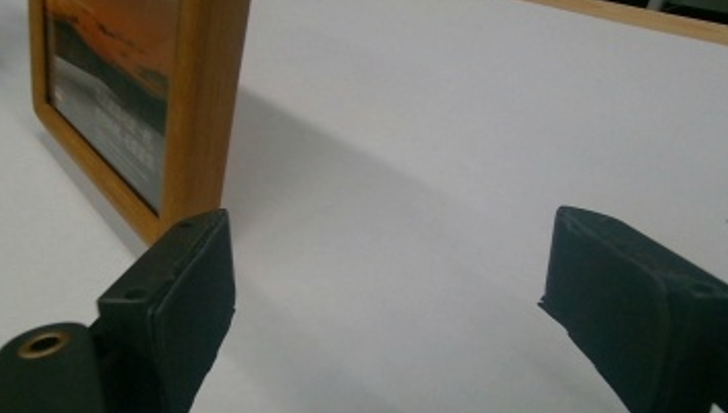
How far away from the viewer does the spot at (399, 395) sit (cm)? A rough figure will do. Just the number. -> 15
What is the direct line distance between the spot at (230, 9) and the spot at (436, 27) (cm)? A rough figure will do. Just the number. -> 24
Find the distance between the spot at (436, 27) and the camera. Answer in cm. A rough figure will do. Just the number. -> 35
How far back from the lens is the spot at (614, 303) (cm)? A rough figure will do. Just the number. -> 8
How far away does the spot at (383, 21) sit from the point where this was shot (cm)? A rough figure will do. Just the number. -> 36
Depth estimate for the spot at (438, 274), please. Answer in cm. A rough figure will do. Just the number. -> 18
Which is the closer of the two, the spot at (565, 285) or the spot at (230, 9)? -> spot at (565, 285)
